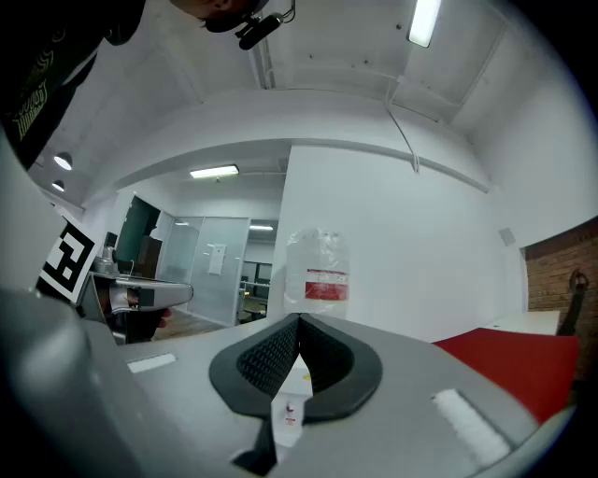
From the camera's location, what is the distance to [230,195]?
3006mm

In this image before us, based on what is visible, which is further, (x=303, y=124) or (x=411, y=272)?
(x=303, y=124)

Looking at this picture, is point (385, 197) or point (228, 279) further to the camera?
point (228, 279)

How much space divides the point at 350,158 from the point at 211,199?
3265 millimetres

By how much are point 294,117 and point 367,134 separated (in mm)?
663

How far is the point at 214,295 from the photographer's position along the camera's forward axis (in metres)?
2.586

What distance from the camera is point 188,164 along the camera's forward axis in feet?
3.936

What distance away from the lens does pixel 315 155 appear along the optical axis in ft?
3.149

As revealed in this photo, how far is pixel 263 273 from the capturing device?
3614 millimetres

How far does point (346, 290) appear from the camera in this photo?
476 mm

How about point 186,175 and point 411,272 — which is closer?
point 411,272

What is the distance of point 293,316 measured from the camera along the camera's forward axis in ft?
0.327

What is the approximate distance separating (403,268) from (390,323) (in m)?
0.322

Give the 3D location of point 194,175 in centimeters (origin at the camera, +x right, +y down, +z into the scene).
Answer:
(-207.9, -129.0, 230.8)

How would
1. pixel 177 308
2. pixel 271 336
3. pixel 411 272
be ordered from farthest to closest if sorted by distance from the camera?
1. pixel 177 308
2. pixel 411 272
3. pixel 271 336

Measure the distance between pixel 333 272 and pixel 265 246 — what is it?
332.7cm

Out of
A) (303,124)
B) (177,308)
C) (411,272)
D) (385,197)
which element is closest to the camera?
(411,272)

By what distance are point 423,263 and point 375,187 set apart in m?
0.588

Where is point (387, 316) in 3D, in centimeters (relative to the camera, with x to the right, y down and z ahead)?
(48.4, 42.0, 64.5)

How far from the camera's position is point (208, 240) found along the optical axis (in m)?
2.879

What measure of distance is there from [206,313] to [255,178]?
10.463 ft

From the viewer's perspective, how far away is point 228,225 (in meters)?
2.923

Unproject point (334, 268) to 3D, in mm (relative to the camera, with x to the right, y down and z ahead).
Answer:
(124, 96, 471)
